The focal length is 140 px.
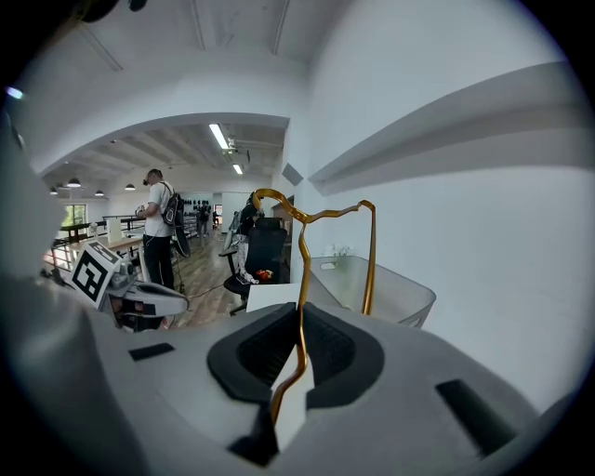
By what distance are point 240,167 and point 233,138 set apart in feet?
5.67

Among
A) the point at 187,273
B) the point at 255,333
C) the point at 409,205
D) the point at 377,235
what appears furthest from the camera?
the point at 187,273

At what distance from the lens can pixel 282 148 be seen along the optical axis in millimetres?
3129

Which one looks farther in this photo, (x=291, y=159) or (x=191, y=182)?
(x=191, y=182)

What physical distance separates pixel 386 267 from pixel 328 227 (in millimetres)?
640

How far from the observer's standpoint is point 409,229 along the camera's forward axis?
0.45 meters

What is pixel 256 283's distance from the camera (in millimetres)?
1321

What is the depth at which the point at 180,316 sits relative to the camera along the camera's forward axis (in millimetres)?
1171

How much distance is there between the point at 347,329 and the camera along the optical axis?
0.06 meters

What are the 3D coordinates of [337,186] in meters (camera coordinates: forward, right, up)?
(0.981, 0.296, 0.355)

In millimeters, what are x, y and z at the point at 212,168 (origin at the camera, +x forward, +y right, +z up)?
(4389, -3124, 2411)

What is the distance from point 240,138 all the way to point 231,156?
719mm

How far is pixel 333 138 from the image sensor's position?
71.6cm

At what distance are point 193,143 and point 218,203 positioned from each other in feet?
7.21

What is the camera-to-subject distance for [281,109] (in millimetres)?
1115

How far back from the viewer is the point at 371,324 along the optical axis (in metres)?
0.06

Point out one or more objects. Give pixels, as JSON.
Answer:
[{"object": "hanger", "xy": [302, 280]}, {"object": "container", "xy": [398, 296]}]

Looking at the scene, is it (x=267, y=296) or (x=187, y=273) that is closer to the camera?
(x=267, y=296)
